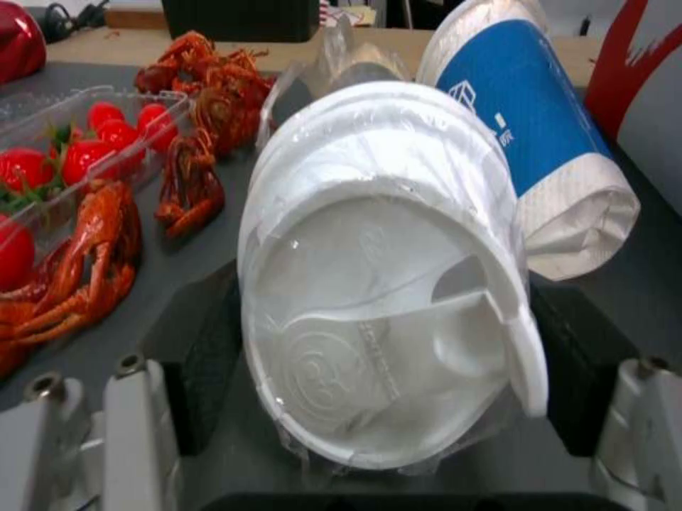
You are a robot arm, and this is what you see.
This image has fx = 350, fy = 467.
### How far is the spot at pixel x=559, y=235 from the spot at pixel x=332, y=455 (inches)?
Approximately 5.1 inches.

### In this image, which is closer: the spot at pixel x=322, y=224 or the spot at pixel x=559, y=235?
Looks like the spot at pixel x=322, y=224.

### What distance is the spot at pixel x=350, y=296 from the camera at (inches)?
That's 3.6 inches.

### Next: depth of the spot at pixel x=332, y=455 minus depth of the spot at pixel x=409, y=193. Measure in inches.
Around 0.9 inches deeper.

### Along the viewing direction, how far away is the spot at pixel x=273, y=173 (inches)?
It's roughly 3.8 inches from the lens.

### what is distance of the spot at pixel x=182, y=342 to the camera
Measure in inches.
It's 3.4 inches away.

